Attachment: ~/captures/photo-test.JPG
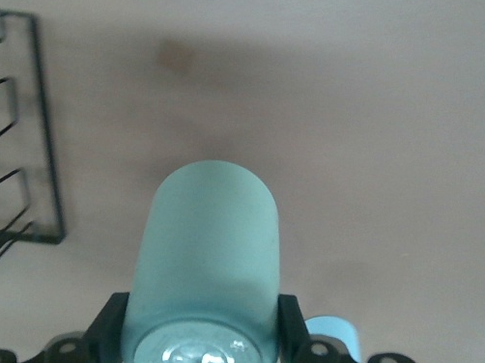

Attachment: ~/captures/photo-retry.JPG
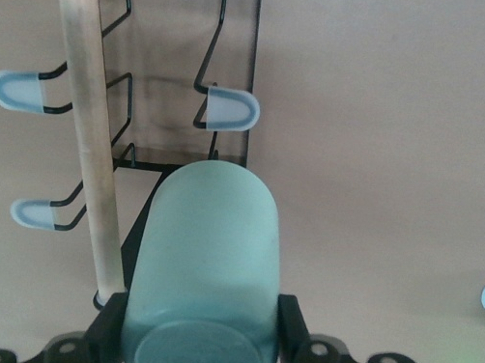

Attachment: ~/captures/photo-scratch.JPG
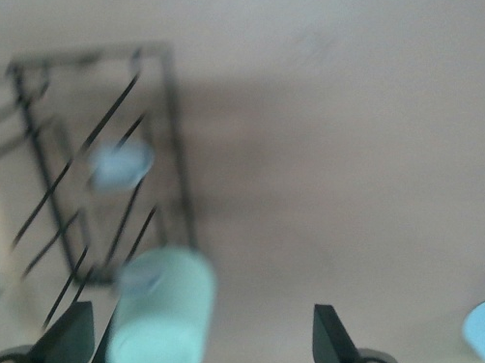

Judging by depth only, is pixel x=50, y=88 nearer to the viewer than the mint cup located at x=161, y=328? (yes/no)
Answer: no
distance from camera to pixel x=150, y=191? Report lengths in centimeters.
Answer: approximately 34.9 cm
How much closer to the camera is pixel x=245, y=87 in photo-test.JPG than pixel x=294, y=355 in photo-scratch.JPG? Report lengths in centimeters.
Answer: 11.2 cm
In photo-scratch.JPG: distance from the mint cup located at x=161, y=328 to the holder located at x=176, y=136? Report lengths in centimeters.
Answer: approximately 16.7 cm
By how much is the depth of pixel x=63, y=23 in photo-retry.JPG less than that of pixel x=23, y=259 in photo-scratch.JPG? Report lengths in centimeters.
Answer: 21.9 cm
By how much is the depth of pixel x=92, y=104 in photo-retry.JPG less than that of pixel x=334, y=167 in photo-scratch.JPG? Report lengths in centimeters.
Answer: 16.8 cm
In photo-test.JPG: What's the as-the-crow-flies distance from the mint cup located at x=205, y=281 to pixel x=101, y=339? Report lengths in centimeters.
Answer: approximately 3.8 cm
